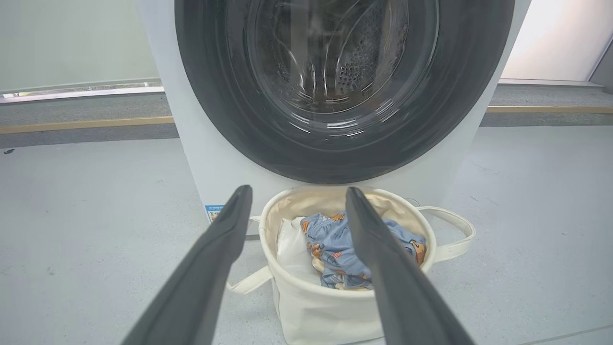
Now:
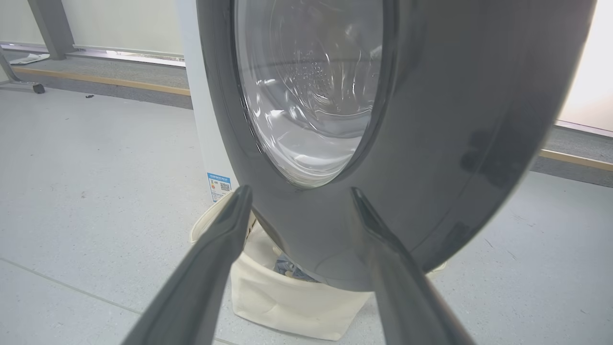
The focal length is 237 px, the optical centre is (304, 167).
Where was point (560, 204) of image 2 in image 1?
[512, 150]
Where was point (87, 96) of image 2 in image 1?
[6, 151]
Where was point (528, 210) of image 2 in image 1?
[491, 161]
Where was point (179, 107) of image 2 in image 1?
[127, 139]
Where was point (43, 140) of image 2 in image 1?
out of view
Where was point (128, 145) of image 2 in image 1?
[82, 197]
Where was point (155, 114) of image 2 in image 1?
[100, 154]
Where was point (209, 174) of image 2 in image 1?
[207, 207]
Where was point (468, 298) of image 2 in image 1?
[480, 252]
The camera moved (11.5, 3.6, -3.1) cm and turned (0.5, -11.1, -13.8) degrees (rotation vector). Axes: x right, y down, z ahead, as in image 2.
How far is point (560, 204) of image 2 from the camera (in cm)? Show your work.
Same point in image 1: (512, 150)
Lens distortion: too large to triangulate
Estimated depth ≈ 85.8 cm
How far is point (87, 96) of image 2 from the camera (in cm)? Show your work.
Same point in image 1: (6, 151)
Lens distortion: too large to triangulate
Estimated depth ≈ 133.1 cm
